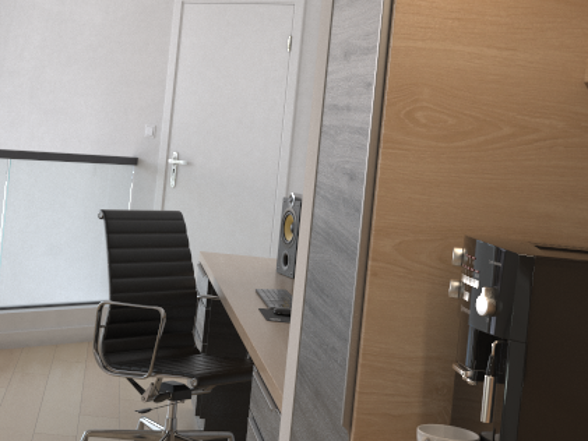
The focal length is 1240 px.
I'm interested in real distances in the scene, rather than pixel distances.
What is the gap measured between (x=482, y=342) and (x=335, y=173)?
70cm

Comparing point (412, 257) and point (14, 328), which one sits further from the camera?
point (14, 328)

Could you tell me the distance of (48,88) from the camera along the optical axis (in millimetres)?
8066

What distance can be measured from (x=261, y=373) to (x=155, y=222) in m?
1.68

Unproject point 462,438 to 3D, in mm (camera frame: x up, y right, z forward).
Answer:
(-337, 259, 2024)

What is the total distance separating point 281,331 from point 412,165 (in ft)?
6.01

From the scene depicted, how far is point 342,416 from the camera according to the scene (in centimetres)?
222

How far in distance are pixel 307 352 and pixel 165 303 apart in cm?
230

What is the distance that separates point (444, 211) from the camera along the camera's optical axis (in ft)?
7.15

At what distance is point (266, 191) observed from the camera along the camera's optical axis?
698 centimetres

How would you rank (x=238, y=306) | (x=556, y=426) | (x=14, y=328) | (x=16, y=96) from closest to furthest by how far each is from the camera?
(x=556, y=426), (x=238, y=306), (x=14, y=328), (x=16, y=96)

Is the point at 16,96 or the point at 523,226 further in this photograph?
the point at 16,96

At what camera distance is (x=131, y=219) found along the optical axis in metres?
4.86

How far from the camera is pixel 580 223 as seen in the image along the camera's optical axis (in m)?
2.22

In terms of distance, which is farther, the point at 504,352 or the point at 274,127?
the point at 274,127

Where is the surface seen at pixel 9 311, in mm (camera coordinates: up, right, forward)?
(-515, -1582, 6839)

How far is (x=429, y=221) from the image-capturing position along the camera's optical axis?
218cm

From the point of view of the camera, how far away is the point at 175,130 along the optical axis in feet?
24.2

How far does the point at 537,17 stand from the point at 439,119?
242mm

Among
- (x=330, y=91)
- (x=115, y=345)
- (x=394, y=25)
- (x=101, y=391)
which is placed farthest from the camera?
(x=101, y=391)

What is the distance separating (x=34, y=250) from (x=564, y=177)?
5199 millimetres

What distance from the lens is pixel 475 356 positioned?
194cm

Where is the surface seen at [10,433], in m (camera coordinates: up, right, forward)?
(-0.89, -1.18, 5.15)
